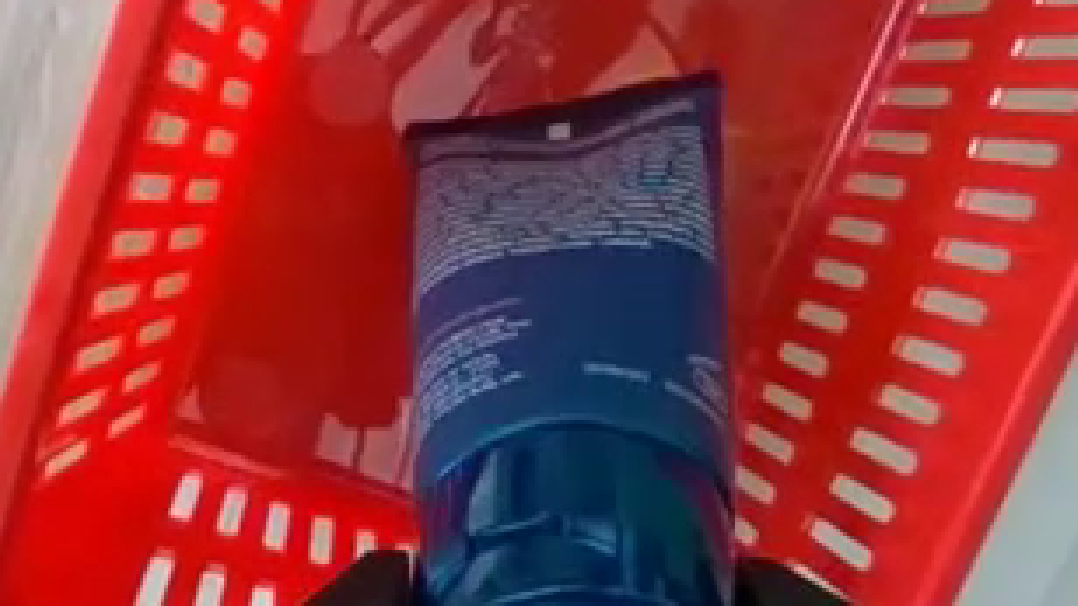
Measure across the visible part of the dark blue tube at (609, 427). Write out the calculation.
Physical span ≈ 2.6 cm
Opposite edges: (413, 434), (724, 424)
Span in pixels = sqrt((724 - 413)^2 + (434 - 424)^2) = 311 px
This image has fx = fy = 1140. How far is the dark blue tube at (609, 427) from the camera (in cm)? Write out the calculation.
Depth = focal length * physical span / span in pixels = 1140 * 2.6 / 311 = 9.5 cm
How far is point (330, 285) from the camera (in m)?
0.18
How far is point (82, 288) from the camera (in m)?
0.13
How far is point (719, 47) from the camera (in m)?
0.17
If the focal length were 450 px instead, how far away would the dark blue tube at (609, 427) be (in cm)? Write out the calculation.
Depth = focal length * physical span / span in pixels = 450 * 2.6 / 311 = 3.8 cm
